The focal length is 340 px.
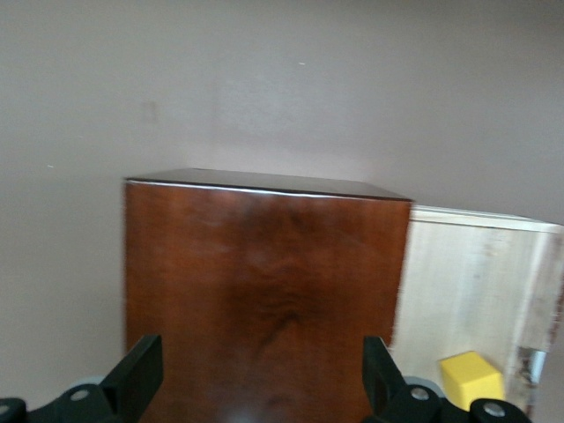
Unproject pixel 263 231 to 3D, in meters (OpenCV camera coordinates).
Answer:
(-0.019, 0.014, 0.305)

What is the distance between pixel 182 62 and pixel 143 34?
0.210 feet

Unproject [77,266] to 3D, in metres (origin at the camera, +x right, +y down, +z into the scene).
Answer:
(-0.320, 0.079, 0.524)

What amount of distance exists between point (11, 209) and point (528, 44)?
787mm

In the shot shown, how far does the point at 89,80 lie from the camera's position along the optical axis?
1.565 ft

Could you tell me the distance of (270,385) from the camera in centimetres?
33.2

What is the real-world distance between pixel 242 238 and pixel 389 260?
0.441 ft

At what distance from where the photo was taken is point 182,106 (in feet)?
1.59

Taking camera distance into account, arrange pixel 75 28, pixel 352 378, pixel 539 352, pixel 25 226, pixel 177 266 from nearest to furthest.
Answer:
pixel 177 266 < pixel 352 378 < pixel 539 352 < pixel 75 28 < pixel 25 226

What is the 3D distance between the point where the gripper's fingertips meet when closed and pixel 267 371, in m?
0.19

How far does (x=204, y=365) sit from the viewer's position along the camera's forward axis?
32.7 cm

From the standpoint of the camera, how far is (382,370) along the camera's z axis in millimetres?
118

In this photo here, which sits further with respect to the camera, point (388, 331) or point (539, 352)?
point (539, 352)

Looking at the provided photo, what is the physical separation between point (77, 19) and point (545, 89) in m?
0.67

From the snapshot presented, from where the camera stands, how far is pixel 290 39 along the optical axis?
18.57 inches

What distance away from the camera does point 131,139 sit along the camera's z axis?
49.2cm

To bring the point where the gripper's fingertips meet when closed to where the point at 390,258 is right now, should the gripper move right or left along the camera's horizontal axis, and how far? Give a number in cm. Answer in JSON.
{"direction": "right", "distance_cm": 10.7}

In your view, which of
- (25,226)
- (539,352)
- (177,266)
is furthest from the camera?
(25,226)

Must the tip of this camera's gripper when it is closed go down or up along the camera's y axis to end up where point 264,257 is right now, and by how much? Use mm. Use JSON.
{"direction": "up", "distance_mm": 24}

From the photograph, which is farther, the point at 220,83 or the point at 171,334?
the point at 220,83

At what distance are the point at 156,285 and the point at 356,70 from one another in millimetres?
386

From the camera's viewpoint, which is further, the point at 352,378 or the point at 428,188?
the point at 428,188

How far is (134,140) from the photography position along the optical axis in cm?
49.2

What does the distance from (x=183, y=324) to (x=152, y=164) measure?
0.27 m

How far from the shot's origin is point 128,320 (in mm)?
318

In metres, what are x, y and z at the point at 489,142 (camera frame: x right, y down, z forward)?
(0.303, -0.108, 0.501)

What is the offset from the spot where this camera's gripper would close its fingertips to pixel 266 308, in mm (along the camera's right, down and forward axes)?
(-7, 25, 153)
